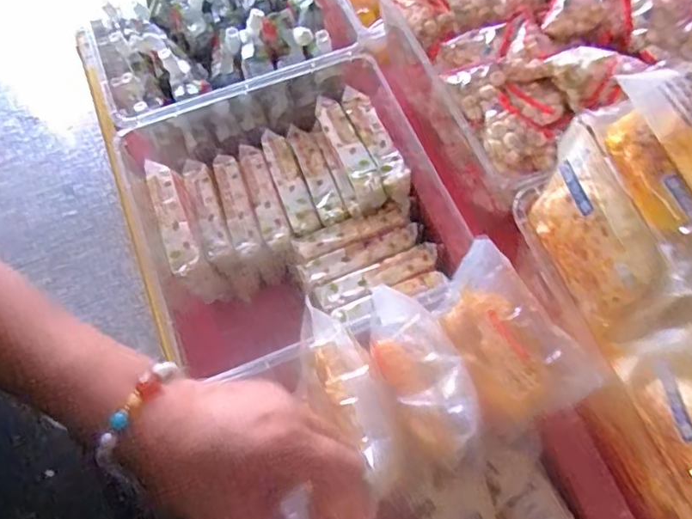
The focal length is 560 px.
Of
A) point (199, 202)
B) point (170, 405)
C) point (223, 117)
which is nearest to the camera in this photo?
point (170, 405)

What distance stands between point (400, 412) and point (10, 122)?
1.643 meters

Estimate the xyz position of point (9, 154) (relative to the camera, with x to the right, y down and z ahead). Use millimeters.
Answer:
(-938, -294, 1600)

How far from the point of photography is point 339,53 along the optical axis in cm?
64.3

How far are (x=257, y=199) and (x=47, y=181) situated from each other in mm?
1178

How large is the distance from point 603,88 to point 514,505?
0.378 m

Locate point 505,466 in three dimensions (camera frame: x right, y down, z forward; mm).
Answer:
(148, 192, 513)

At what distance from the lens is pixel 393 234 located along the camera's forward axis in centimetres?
62.6

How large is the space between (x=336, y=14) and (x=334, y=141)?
17.1 cm

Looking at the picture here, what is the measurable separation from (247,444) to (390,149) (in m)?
0.407

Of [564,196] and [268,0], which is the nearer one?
[564,196]

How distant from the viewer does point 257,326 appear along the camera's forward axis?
0.684m

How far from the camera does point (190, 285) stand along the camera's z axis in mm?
601

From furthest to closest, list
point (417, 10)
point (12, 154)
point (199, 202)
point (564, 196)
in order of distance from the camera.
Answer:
point (12, 154), point (199, 202), point (417, 10), point (564, 196)

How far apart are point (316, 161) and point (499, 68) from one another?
9.87 inches

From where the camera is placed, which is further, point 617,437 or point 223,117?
point 223,117

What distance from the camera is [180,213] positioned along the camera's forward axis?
0.604 metres

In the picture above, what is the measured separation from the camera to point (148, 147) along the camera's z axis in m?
0.675

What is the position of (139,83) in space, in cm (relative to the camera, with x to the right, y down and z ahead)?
(-25.8, -22.1, 71.1)

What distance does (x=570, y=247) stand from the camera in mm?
405

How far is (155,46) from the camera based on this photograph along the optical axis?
699mm

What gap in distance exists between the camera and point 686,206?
1.109ft

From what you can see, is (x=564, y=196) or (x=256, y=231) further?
(x=256, y=231)
